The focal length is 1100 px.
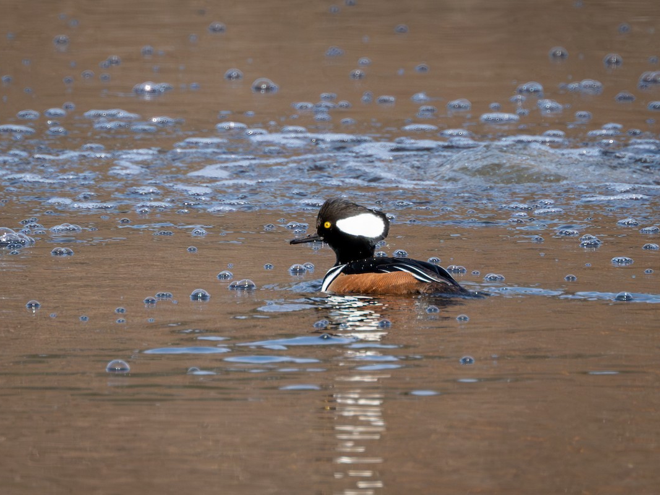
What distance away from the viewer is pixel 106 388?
4.86 metres

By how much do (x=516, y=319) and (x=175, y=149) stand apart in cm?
703

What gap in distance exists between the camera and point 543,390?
4822 mm

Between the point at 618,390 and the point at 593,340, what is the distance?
2.77 ft

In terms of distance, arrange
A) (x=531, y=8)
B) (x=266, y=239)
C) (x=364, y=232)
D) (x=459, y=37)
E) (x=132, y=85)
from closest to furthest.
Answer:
(x=364, y=232)
(x=266, y=239)
(x=132, y=85)
(x=459, y=37)
(x=531, y=8)

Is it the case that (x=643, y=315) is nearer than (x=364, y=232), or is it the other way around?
(x=643, y=315)

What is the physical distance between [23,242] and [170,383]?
3683 millimetres

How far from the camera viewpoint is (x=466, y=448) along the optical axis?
4.17m

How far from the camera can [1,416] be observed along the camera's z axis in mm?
4523

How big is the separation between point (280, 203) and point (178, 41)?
12.6 metres

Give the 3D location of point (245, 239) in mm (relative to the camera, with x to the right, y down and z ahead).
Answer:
(-651, -65, 8504)

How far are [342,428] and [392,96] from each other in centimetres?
1200

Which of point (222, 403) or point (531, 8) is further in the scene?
point (531, 8)

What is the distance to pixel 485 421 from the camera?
4445 millimetres

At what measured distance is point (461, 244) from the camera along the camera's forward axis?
8.29 meters

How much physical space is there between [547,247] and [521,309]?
1946mm

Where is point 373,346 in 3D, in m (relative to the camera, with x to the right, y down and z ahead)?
(0.22, 0.50, 5.54)

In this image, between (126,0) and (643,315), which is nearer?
(643,315)

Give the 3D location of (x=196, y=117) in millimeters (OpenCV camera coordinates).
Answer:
(-1744, -1692, 14341)

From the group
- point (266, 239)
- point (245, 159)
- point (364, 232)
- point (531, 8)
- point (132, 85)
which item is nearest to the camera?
point (364, 232)

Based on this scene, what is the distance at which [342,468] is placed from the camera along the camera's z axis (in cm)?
400

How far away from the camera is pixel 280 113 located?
581 inches

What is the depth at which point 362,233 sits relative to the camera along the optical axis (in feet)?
23.7
